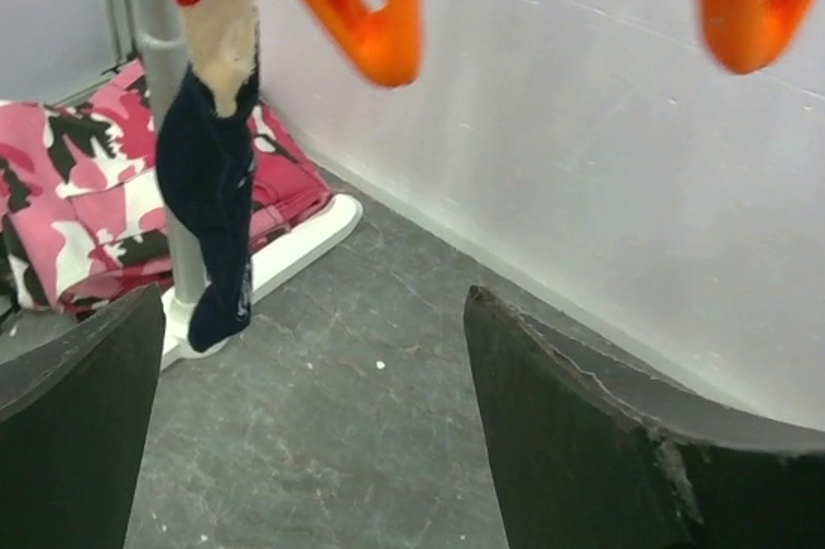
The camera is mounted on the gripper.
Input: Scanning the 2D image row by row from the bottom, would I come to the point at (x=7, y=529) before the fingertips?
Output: Yes.
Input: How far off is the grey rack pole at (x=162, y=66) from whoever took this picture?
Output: 13.4in.
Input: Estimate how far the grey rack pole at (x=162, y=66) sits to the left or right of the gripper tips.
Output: Left 3.2in.
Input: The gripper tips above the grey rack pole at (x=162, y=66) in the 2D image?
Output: No.
